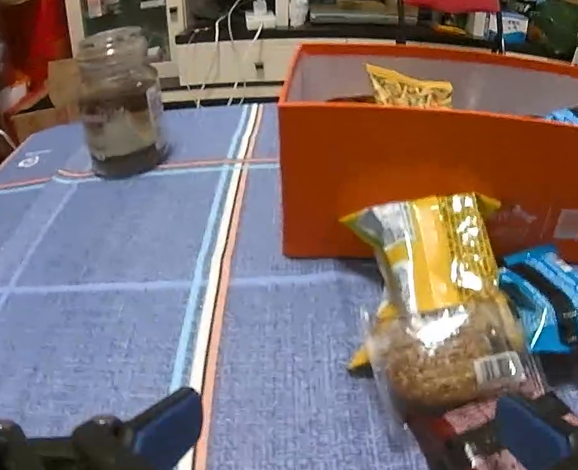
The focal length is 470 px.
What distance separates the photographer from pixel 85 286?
0.974 ft

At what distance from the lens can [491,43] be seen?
4.464 ft

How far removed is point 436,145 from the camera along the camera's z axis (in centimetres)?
24.6

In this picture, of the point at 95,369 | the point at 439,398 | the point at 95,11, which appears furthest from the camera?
the point at 95,11

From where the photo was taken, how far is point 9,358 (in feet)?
0.807

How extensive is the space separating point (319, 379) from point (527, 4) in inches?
64.29

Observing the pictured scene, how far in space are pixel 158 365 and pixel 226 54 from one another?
4.702 feet

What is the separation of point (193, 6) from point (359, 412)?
5.491ft

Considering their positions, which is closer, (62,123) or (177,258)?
(177,258)

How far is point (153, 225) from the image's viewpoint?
350mm

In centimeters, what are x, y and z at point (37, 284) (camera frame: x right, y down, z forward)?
(-18.1, 3.1, 30.2)

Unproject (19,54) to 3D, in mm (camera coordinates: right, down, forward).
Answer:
(-1011, -677, 1448)

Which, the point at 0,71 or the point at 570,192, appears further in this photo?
the point at 0,71

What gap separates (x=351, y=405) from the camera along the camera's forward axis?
0.699 ft

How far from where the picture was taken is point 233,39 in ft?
4.818

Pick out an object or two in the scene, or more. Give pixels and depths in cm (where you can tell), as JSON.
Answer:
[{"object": "orange box", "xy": [465, 174], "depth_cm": 25.4}, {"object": "yellow bag", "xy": [405, 84], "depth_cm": 31.8}, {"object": "yellow-topped clear packet", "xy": [433, 295]}, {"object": "brown packet", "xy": [470, 447], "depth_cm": 16.1}, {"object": "glass jar", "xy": [119, 105]}]

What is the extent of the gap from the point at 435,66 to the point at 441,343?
281mm

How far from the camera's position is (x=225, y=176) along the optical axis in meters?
0.406
